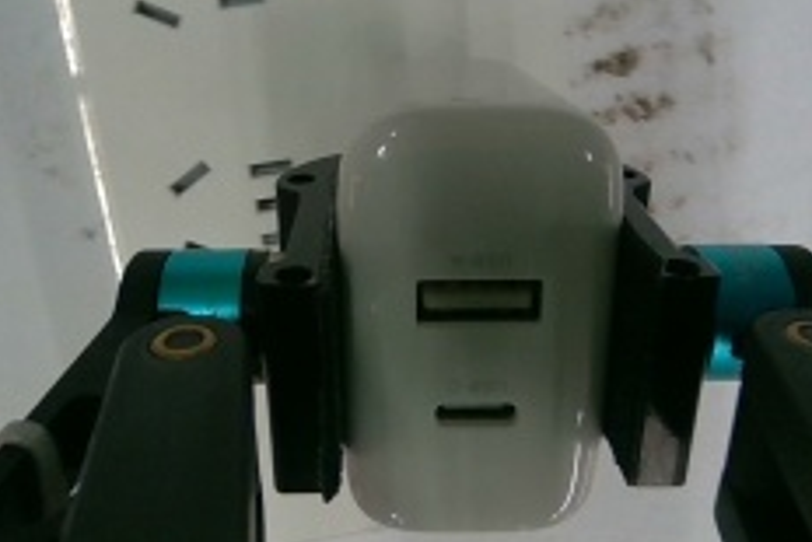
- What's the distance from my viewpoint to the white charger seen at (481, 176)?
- The distance from the camera to the white charger seen at (481, 176) comes out to 85 mm.
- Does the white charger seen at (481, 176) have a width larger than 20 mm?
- Yes.
